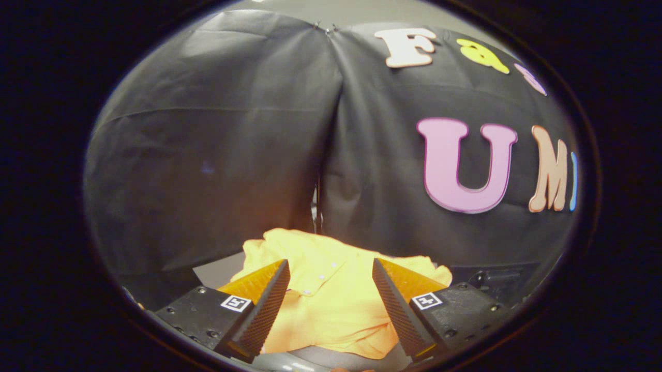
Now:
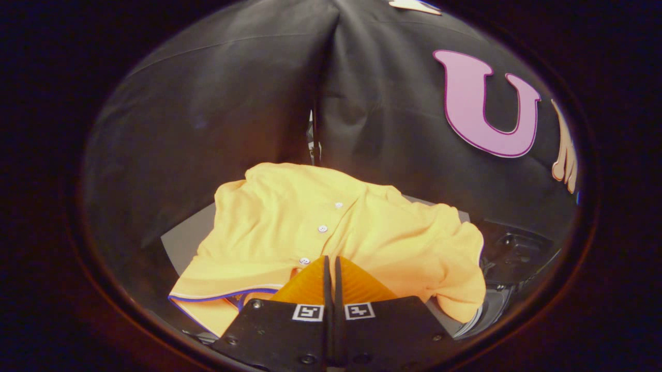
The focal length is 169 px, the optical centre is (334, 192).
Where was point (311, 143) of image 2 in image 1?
[314, 211]
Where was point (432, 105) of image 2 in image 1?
[414, 179]
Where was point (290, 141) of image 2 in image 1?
[299, 212]
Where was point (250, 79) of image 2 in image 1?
[271, 157]
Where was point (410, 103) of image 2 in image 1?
[395, 179]
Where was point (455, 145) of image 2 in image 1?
[434, 212]
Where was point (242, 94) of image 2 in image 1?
[265, 169]
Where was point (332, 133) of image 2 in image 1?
[333, 207]
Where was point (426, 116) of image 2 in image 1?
[408, 190]
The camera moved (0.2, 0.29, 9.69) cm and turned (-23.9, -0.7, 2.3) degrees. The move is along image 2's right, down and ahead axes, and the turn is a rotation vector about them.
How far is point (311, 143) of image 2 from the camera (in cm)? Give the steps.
In image 1: (314, 211)
Lens distortion: too large to triangulate
Depth ≈ 46.4 cm
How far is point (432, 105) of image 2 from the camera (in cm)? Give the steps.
In image 1: (414, 179)
Lens distortion: too large to triangulate
Depth ≈ 29.8 cm
